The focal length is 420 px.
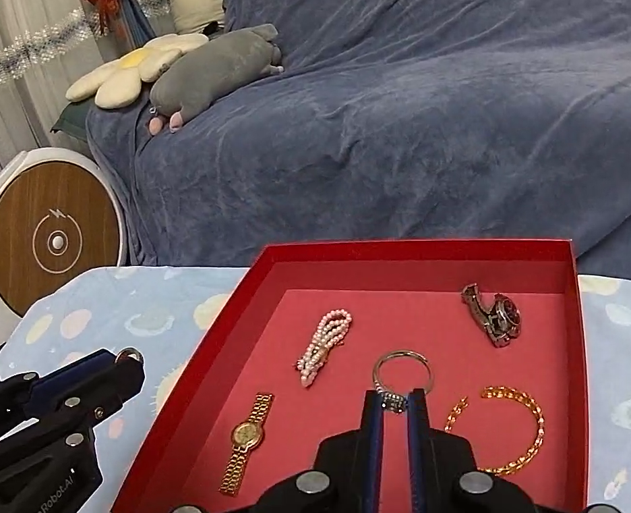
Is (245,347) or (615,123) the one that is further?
(615,123)

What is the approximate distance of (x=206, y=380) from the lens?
0.28 meters

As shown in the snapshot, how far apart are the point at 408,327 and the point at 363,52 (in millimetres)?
989

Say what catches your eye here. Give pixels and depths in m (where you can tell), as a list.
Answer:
- silver ring [402,369]
- gold watch [247,443]: 0.247 m

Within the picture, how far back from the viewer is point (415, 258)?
296 millimetres

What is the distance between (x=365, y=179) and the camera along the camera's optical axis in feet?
2.64

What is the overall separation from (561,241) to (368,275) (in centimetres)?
14.8

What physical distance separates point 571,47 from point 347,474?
3.237 ft

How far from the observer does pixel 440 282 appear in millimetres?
299

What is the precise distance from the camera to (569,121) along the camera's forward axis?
22.27 inches

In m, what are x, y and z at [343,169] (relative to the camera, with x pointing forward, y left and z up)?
(0.823, -0.053, 0.174)

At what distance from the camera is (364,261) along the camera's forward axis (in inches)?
12.49

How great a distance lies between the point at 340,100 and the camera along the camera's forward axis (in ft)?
2.74

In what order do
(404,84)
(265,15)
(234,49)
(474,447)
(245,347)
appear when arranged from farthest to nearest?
(265,15) → (234,49) → (404,84) → (245,347) → (474,447)

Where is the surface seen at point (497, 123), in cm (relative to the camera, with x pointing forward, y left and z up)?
(63.6, -30.1, 23.4)

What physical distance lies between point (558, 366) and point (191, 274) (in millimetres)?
381

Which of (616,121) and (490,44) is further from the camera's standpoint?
(490,44)

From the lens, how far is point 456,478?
0.236ft
